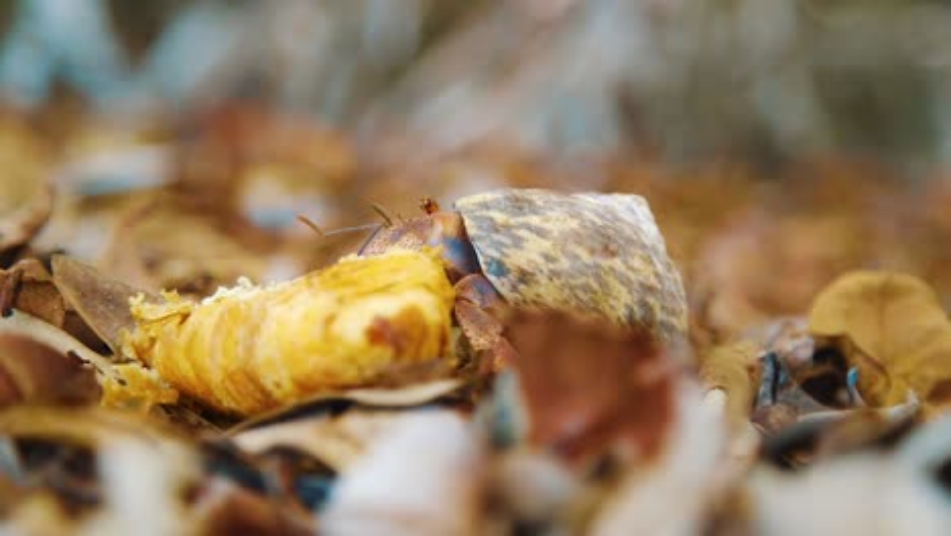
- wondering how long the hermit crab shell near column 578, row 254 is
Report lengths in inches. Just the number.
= 1.9
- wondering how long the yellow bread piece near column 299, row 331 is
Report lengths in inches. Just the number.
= 2.2
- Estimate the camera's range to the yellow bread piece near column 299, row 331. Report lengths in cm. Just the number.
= 35.2
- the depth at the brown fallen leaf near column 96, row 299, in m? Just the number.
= 0.427
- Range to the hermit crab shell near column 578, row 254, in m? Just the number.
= 0.398
